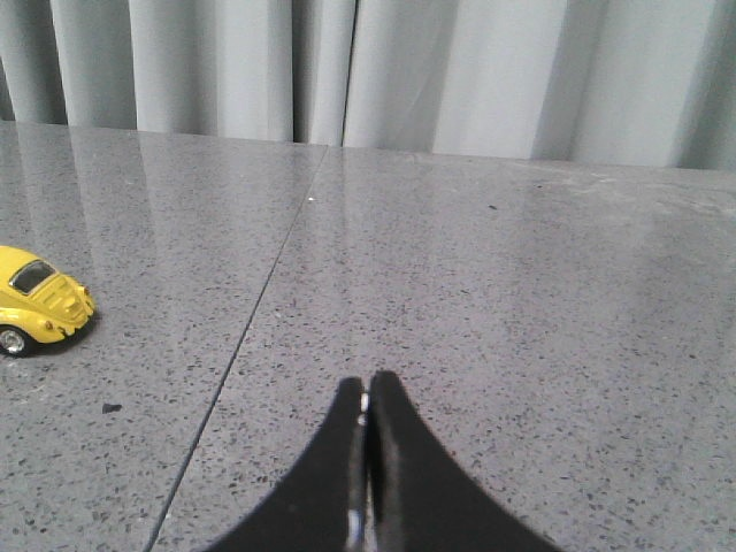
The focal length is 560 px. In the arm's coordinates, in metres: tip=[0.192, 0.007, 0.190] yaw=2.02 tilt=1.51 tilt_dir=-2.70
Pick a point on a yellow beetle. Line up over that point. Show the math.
Yellow beetle: pixel (47, 305)
Where the gripper would land: below the picture
Error right in the picture ≈ -0.151 m
Error up in the picture ≈ 0.143 m
Picture right, in the arm's axes = (cos(yaw), sin(yaw)) = (cos(2.02), sin(2.02)) = (-0.434, 0.901)
Picture up, in the arm's axes = (-sin(yaw), cos(yaw)) = (-0.901, -0.434)
Move = error right × picture right + error up × picture up = -0.151 × (-0.434, 0.901) + 0.143 × (-0.901, -0.434) = (-0.063, -0.198) m
New position = tip + move = (0.192, 0.007) + (-0.063, -0.198) = (0.129, -0.191) m
Distance to move = √((-0.063)² + (-0.198)²) = 0.208 m
Lined up before moving (within 0.02 m)? 0.208 ≥ 0.02, so no
